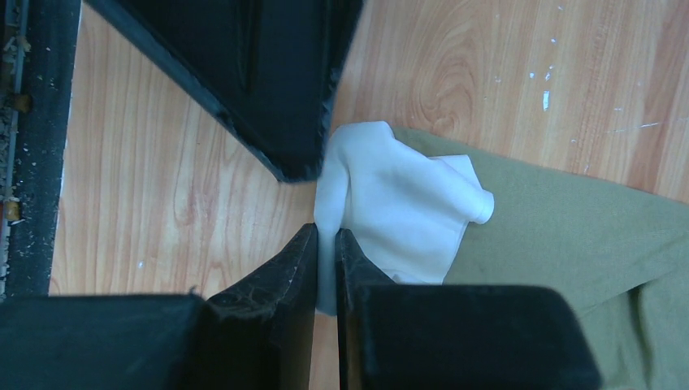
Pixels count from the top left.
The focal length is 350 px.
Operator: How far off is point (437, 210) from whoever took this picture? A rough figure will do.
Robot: Looks like 14 cm.
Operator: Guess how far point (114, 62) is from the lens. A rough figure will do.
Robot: I'd estimate 15 cm.
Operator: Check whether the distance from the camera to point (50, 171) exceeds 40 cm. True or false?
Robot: False.
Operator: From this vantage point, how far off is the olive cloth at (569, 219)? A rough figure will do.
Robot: That's 16 cm.
